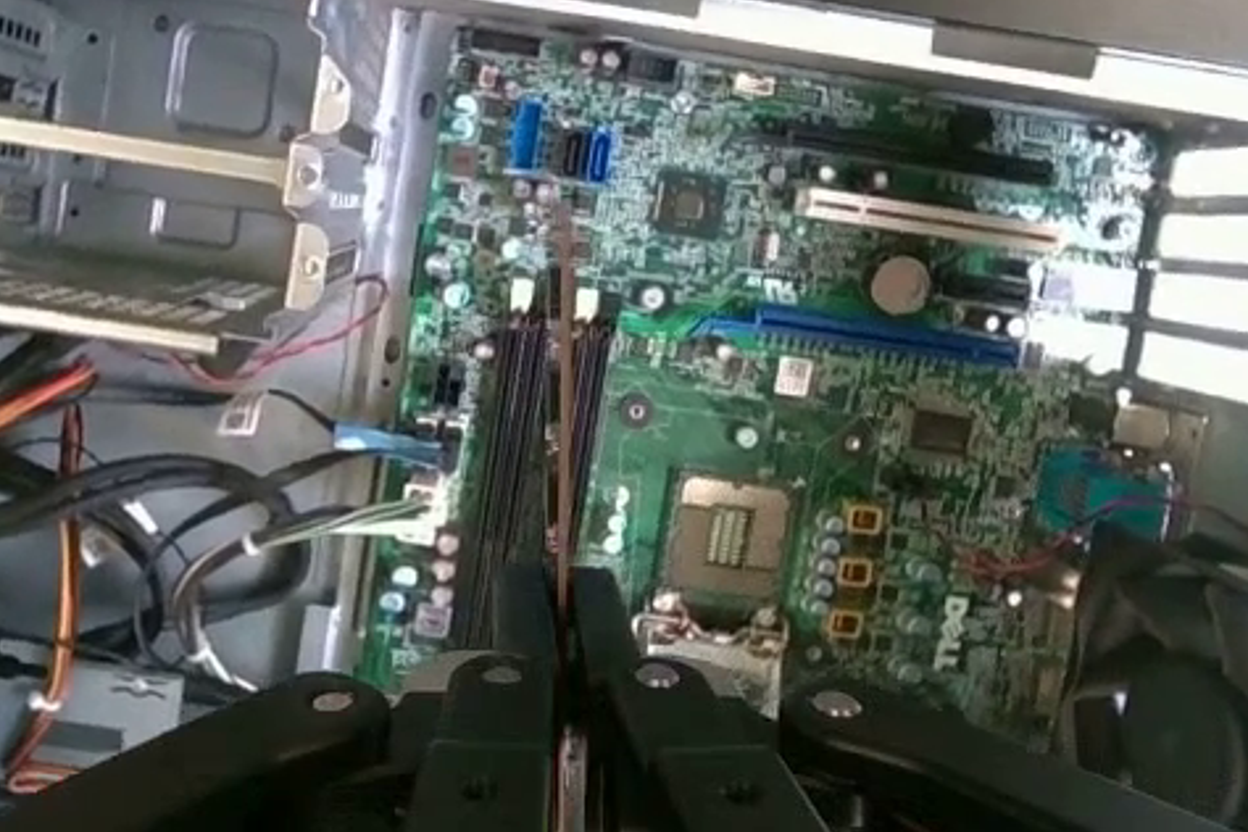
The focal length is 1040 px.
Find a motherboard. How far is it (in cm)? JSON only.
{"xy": [851, 306], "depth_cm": 35.2}
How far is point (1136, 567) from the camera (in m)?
0.288
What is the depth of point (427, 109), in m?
0.357
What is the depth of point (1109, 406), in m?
0.338
